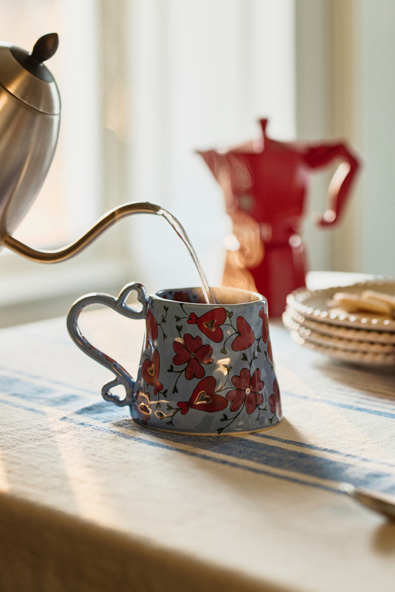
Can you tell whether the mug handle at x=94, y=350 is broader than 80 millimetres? no
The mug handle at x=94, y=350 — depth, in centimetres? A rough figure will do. 61 centimetres.
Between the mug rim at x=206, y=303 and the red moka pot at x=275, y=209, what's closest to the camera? The mug rim is in front.
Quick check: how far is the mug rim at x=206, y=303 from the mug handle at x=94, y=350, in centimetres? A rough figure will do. Approximately 8 centimetres.
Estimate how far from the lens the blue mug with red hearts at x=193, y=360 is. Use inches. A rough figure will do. About 22 inches.
